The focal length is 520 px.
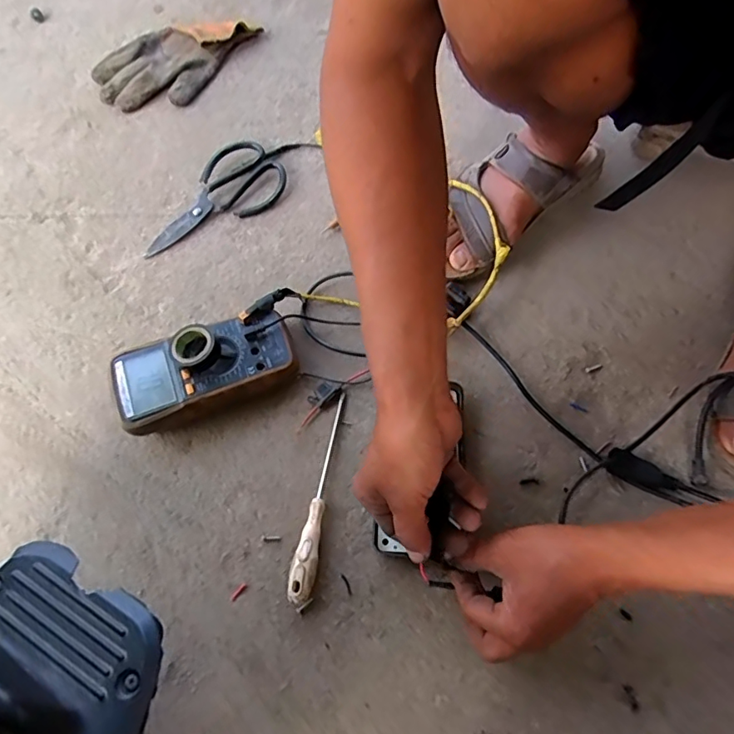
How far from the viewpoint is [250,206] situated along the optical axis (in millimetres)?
686

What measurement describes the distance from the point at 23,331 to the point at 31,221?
17.7 centimetres

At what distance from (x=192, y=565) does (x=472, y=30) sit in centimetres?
49.3

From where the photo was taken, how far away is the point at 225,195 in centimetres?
68.6

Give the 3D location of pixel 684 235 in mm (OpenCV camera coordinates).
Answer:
(370, -153, 600)

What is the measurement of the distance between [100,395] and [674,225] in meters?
0.700

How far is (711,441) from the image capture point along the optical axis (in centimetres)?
49.3

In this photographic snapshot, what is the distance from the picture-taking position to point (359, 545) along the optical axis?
0.502m

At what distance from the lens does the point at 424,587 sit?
48.5cm

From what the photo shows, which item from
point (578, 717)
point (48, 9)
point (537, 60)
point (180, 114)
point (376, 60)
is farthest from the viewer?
point (48, 9)

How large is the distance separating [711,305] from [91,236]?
2.508 feet

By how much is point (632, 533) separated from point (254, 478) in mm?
352

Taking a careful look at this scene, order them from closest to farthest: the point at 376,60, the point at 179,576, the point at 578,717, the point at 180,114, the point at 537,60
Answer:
the point at 537,60
the point at 376,60
the point at 578,717
the point at 179,576
the point at 180,114

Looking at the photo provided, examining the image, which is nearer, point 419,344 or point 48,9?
point 419,344

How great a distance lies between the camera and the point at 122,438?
0.567m

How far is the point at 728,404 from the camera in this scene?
487mm

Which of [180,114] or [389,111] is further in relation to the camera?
[180,114]

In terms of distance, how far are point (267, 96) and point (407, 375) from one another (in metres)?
0.573

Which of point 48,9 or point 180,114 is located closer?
point 180,114

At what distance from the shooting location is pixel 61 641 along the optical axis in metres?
0.314

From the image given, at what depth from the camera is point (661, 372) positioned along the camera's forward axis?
0.543 metres

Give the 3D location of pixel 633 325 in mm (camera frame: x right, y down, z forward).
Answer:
(291, -45, 562)

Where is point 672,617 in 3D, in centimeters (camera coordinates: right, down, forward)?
(27.2, 22.3, 45.9)
